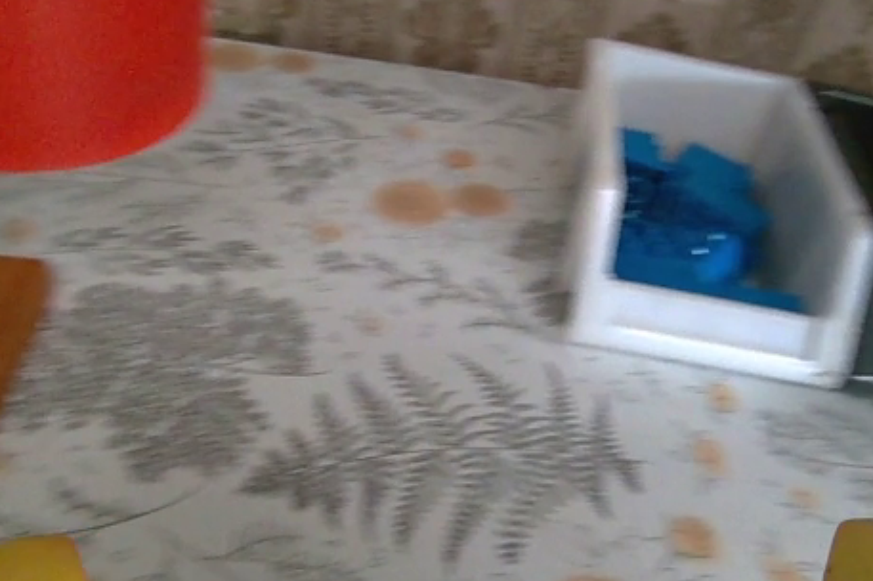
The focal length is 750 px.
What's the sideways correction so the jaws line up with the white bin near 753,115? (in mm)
Something like 174 mm right.
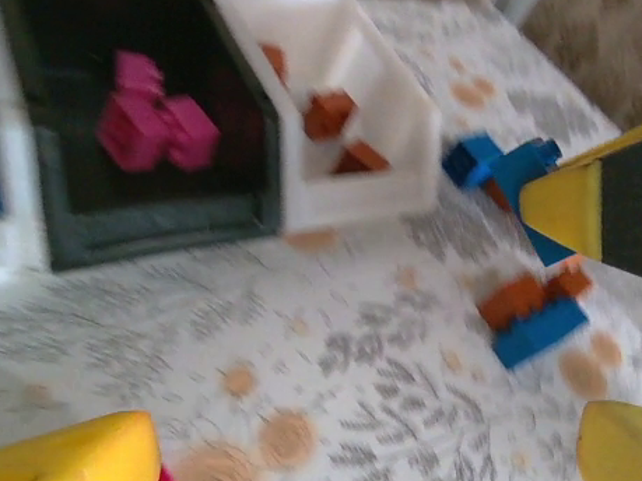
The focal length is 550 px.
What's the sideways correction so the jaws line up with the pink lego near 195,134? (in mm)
Something like 100 mm left.
